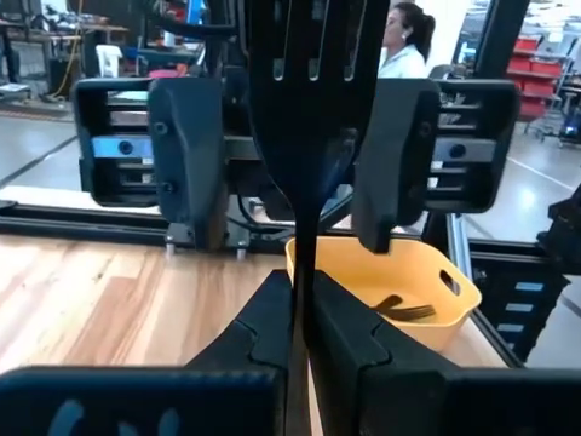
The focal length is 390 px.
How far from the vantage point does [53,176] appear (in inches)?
116.57

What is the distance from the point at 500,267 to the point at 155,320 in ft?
1.797

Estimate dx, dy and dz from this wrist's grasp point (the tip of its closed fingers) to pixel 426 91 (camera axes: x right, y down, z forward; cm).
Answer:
(4.6, -6.6, 3.5)

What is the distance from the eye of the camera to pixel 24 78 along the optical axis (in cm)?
511.5

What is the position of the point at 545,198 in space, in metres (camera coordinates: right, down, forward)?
(2.259, -0.177, 3.617)

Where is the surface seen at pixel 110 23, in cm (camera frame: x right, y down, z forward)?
(-236.9, -255.8, 500.1)

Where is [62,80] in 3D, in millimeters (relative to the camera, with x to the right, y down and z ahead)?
(-3077, -1853, 5074)

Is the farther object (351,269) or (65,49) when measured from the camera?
(65,49)

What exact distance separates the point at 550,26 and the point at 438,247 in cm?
607.3

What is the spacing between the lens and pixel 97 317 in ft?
1.428

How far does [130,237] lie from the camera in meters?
0.590

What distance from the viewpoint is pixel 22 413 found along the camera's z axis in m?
0.033

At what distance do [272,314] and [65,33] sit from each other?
6215 millimetres

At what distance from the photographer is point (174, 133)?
14.4cm

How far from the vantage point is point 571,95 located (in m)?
5.517

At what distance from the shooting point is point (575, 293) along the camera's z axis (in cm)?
236.1

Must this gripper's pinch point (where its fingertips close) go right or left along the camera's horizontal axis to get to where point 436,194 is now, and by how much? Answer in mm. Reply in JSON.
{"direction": "right", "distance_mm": 61}

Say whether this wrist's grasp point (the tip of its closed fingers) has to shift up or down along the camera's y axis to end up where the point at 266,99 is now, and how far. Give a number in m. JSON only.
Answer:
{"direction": "up", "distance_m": 0.048}

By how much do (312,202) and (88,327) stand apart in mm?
412

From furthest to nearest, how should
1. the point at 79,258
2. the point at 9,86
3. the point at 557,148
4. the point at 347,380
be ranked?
the point at 557,148, the point at 9,86, the point at 79,258, the point at 347,380

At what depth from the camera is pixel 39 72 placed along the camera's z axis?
17.136 feet

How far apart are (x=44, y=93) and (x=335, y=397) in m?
6.169

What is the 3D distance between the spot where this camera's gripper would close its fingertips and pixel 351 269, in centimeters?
43.8

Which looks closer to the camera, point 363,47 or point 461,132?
point 363,47

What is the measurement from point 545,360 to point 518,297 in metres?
1.414

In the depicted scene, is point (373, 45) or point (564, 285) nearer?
point (373, 45)

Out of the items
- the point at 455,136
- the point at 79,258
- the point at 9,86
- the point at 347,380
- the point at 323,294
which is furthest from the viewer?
the point at 9,86
